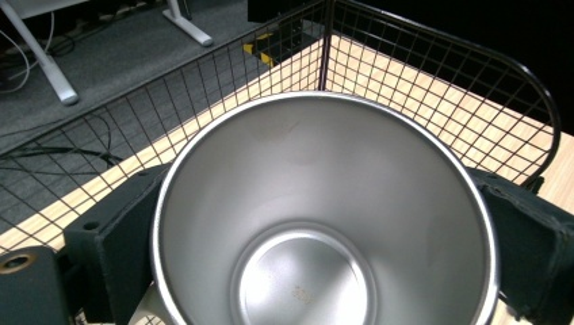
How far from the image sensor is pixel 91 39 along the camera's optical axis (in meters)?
1.678

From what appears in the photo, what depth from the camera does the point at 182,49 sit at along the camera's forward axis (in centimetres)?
162.4

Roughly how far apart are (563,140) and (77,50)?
6.662 ft

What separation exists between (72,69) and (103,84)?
0.242 metres

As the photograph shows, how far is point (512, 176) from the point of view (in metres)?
0.331

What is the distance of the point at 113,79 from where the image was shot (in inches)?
56.95

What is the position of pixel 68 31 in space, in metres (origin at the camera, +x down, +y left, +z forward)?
(-0.772, 1.290, 1.717)

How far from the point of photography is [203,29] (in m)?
1.799

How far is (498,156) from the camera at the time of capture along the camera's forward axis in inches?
13.81

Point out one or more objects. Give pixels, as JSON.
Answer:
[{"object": "cup", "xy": [325, 218]}]

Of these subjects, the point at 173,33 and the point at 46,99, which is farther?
the point at 173,33

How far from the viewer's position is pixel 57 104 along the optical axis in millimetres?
1309

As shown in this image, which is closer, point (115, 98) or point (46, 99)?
point (115, 98)

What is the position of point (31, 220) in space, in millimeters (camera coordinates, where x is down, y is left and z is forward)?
(59, 261, 298)

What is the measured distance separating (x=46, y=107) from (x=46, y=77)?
245 millimetres

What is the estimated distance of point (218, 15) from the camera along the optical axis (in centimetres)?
191.0

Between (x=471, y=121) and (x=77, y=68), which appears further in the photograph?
(x=77, y=68)

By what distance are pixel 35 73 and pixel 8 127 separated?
39.4 centimetres
